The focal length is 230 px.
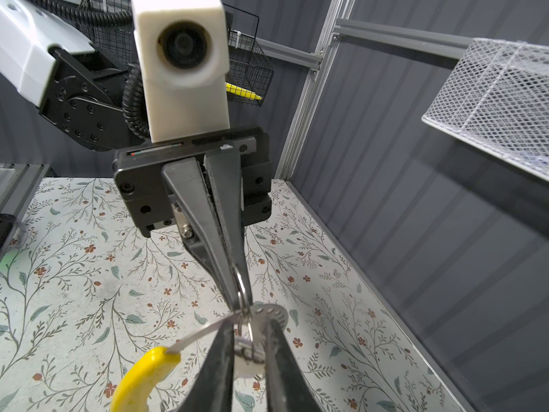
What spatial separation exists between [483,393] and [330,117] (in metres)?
0.65

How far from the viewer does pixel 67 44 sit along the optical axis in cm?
17.7

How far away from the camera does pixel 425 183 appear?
50.7 centimetres

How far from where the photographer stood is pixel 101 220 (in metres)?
0.48

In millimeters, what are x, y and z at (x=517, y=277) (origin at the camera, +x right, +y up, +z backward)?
(374, -103, -404)

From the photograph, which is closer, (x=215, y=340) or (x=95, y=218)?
(x=215, y=340)

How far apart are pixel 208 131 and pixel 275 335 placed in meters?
0.12

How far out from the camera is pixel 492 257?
427 mm

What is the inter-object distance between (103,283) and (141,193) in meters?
0.36

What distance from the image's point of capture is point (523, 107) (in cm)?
29.9

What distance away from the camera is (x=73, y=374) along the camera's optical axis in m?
0.28

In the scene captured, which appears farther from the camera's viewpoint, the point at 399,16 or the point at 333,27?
the point at 333,27

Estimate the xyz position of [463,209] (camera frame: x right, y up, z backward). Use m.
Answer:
(0.338, -0.005, -0.457)

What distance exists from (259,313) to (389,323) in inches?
20.33

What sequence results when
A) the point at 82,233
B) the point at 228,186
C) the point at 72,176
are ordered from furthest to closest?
the point at 72,176 > the point at 82,233 > the point at 228,186

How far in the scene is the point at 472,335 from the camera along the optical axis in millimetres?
456

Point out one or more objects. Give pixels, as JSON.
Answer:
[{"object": "small metal key", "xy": [249, 352]}]

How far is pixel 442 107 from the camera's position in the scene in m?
0.36
